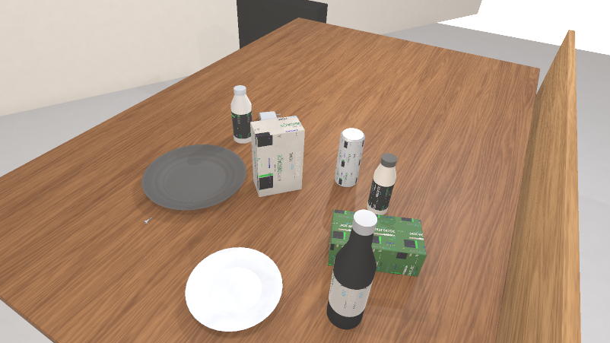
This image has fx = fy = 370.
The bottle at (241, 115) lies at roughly 927 mm from the camera.
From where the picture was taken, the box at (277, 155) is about 768 mm away.
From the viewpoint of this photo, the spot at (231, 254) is 683 mm away.
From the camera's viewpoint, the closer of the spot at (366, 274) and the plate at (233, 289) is the spot at (366, 274).
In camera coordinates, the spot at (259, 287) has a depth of 643 mm.
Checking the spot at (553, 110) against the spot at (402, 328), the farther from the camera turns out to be the spot at (553, 110).
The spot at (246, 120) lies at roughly 941 mm from the camera.
